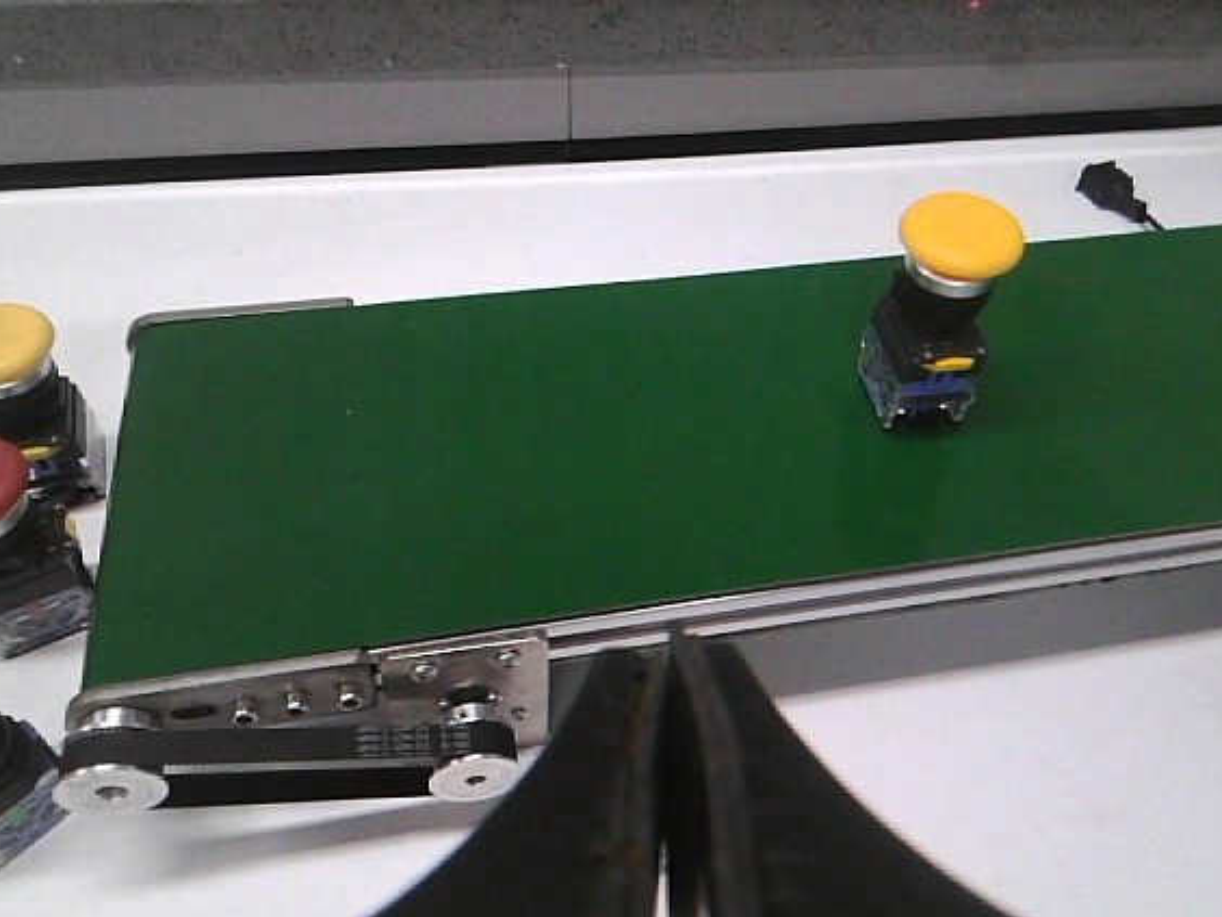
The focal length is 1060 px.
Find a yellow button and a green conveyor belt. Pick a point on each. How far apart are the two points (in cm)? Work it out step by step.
Yellow button: at (965, 237), depth: about 32.5 cm
Green conveyor belt: at (434, 467), depth: about 35.3 cm
Offset across the image: about 18.2 cm
Depth offset = 35.3 - 32.5 = 2.8 cm
Straight-line distance = sqrt(offset across the image^2 + depth offset^2) = sqrt(18.2^2 + 2.8^2) = 18.4 cm
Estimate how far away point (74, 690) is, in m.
0.370
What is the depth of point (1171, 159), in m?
0.622
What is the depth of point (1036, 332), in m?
0.413
